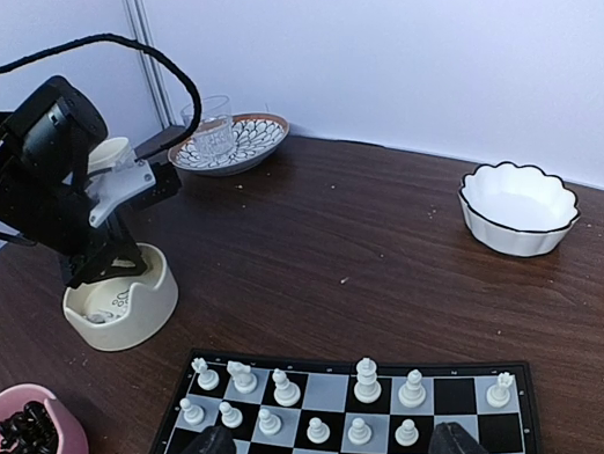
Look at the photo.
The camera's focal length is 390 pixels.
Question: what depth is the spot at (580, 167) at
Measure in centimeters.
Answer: About 46.7 centimeters.

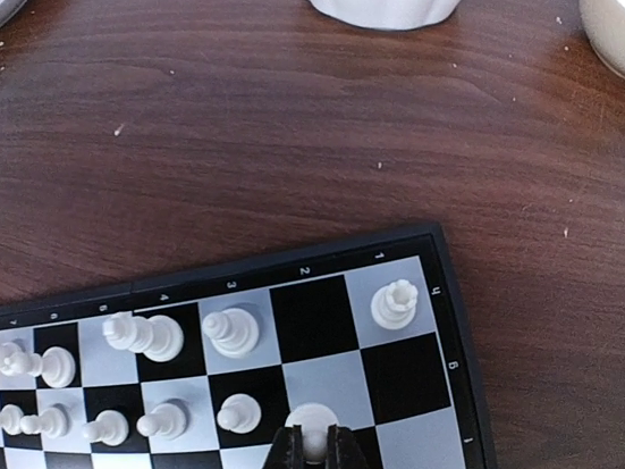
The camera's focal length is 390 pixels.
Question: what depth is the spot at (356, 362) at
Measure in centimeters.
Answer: About 14.5 centimeters.

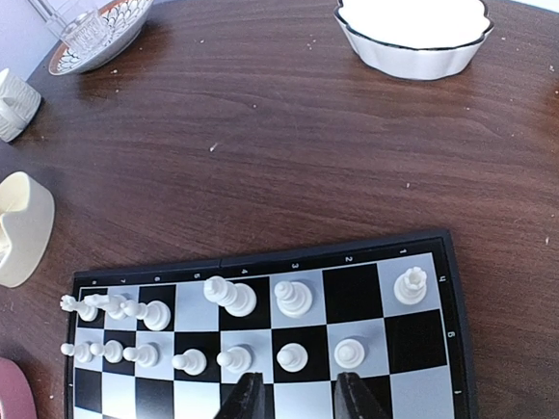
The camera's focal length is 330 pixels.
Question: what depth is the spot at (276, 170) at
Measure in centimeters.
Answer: About 24.2 centimeters.

